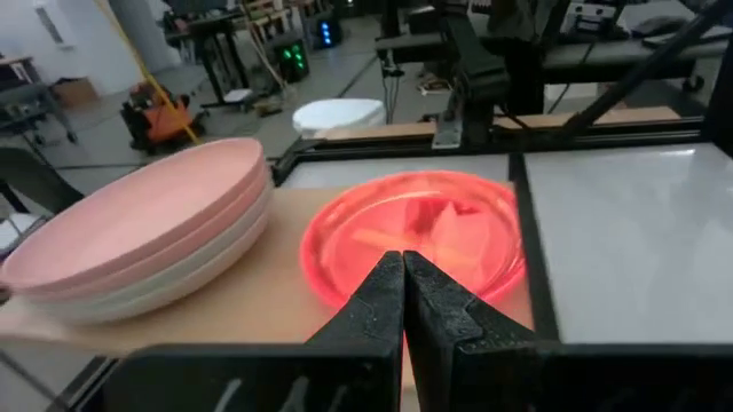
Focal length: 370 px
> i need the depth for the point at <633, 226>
~45.7 cm
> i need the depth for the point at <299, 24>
~493.8 cm
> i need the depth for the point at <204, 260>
~24.2 cm
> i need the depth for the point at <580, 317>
~36.7 cm
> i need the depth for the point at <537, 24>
~36.0 cm
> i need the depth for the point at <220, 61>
~432.7 cm
